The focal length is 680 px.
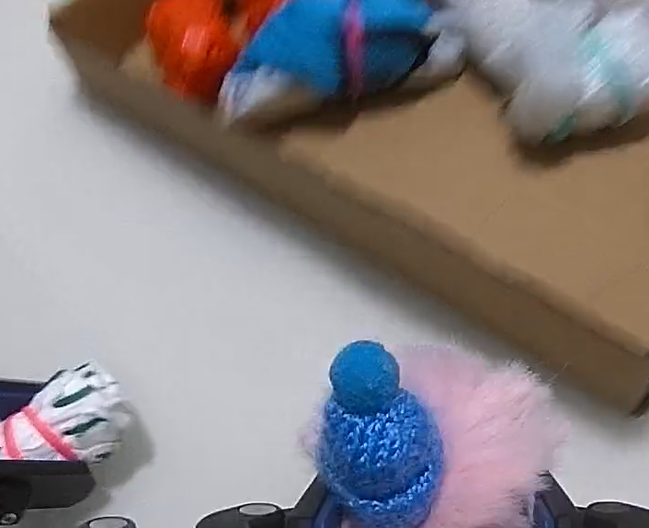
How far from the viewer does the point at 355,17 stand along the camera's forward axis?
0.791ft

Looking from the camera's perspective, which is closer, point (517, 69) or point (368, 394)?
point (368, 394)

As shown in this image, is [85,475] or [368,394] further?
[85,475]

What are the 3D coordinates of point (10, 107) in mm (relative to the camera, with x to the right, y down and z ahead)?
(-164, -83, 322)

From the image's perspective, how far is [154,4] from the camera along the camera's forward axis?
29.5cm

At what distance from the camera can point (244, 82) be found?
0.830ft

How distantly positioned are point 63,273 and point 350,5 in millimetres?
146

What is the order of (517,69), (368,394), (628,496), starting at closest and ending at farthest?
(368,394)
(628,496)
(517,69)

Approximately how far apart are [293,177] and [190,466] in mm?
97

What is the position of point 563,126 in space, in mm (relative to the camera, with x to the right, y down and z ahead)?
(83, -50, 229)

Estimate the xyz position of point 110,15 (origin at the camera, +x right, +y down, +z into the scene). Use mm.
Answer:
(-105, -119, 301)

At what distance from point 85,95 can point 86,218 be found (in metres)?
0.082

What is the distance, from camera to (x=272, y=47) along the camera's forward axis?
24.8cm

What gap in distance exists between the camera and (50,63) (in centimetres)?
33.6

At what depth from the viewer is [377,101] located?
269 mm

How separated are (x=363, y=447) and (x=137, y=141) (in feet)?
0.709

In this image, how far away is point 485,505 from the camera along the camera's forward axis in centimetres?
11.1

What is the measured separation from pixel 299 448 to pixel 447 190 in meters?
0.104

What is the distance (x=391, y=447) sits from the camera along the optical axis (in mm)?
104

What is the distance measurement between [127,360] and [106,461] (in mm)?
36

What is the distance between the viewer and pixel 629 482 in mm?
172

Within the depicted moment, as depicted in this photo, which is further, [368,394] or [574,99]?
[574,99]

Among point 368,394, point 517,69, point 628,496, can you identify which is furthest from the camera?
point 517,69
